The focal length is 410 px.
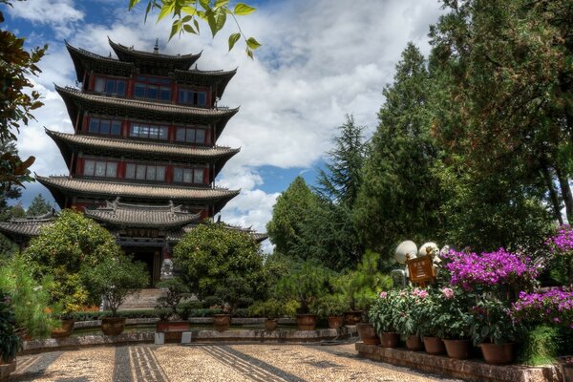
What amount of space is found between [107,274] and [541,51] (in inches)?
506

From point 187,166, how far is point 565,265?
28.3 metres

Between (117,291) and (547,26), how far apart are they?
13229mm

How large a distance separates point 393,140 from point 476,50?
8.37 m

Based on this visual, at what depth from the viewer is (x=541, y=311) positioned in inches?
210

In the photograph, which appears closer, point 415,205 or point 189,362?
point 189,362

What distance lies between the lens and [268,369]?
802cm

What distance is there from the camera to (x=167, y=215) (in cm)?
2709

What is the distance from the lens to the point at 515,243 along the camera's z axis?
420 inches

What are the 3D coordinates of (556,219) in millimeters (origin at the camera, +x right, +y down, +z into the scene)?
(7747, 809, 11719)

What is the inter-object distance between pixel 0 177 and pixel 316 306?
11.5 m

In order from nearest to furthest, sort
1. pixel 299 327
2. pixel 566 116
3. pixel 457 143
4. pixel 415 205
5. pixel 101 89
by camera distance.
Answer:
1. pixel 566 116
2. pixel 457 143
3. pixel 299 327
4. pixel 415 205
5. pixel 101 89

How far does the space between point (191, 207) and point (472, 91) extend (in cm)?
2440

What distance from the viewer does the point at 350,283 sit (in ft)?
43.3

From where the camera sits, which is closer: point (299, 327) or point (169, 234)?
point (299, 327)

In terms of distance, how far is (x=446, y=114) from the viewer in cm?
1119

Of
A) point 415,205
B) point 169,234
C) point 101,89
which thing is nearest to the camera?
point 415,205

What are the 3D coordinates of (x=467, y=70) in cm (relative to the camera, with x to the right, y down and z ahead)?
(403, -269, 908)

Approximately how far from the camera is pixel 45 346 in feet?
36.3

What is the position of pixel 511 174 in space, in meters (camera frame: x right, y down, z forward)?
(5.91, -0.44, 10.72)

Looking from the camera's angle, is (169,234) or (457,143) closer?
(457,143)

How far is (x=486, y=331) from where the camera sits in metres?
6.10

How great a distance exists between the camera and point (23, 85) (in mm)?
3625
